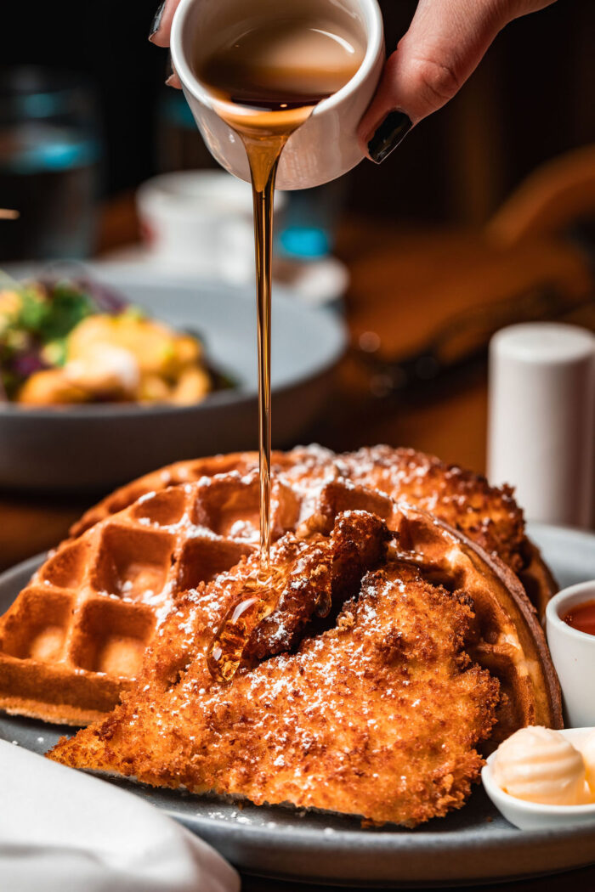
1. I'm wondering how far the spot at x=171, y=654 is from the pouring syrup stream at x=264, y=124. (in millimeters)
Approx. 163 mm
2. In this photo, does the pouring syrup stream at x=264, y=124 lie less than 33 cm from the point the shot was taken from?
Nope
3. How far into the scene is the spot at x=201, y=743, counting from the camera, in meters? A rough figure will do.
Approx. 0.48 m
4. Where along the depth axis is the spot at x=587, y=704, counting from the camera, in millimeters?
Approx. 497 mm
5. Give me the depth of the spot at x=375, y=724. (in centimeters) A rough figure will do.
Approx. 47 cm
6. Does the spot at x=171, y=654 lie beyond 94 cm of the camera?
Nope
